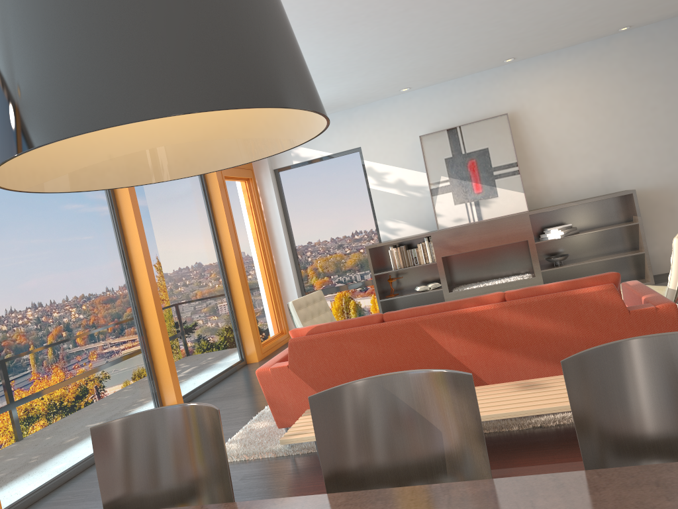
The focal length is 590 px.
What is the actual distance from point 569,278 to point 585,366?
6691mm

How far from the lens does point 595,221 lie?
7639mm

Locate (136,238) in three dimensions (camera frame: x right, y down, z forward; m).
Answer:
(-1.99, -0.10, 5.76)

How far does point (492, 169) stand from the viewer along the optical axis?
308 inches

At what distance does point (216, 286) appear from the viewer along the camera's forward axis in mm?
7403

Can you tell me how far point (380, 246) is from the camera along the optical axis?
8.42m

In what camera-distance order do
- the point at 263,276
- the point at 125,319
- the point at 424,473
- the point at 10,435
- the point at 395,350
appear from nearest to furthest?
1. the point at 424,473
2. the point at 395,350
3. the point at 10,435
4. the point at 125,319
5. the point at 263,276

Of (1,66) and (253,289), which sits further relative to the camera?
(253,289)

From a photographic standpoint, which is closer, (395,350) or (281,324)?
(395,350)

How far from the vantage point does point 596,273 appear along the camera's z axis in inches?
303

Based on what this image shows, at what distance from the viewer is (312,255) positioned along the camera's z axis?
29.3 ft

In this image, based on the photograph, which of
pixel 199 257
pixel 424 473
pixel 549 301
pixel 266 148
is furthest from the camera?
pixel 199 257

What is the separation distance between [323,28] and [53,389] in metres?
3.67

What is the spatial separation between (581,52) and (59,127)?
26.6ft

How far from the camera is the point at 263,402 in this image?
18.3 ft

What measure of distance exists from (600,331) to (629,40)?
564 cm

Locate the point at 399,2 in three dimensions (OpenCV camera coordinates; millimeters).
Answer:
(495, -2016, 4797)

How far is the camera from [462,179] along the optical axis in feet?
26.0

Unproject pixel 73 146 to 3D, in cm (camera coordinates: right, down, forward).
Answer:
(-53, -21, 117)

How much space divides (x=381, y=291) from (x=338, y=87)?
9.21 ft

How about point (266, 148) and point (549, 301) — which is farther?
point (549, 301)

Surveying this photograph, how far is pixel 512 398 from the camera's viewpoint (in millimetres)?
3114

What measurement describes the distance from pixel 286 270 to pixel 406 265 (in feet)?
6.40
